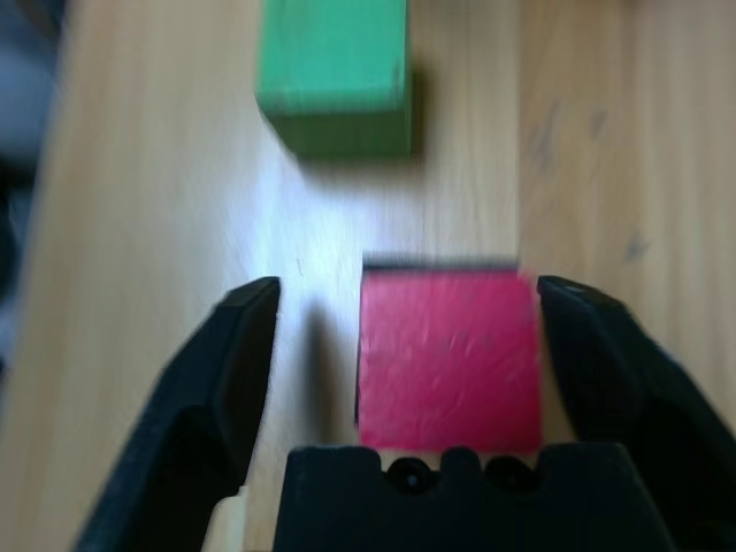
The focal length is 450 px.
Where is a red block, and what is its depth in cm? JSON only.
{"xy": [449, 362], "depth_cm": 10.7}
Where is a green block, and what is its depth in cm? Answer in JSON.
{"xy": [334, 94], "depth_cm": 12.5}
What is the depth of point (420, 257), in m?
0.15
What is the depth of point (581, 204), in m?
0.15
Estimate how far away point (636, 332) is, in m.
0.09
